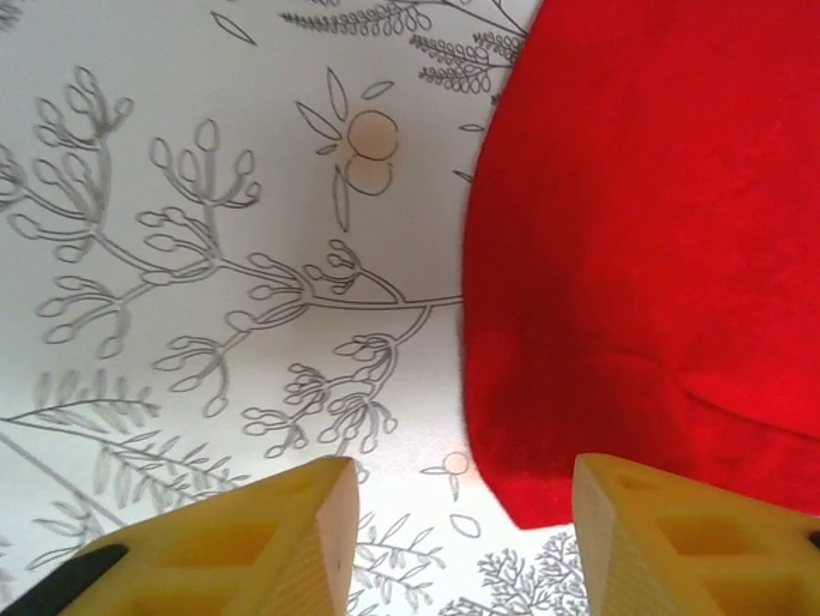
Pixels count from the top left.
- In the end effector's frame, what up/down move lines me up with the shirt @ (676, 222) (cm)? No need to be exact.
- 3cm up
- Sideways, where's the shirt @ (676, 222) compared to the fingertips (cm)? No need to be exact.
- 5cm right
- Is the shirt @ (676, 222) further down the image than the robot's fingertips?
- no
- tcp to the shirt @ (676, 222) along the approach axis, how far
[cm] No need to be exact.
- ~5cm
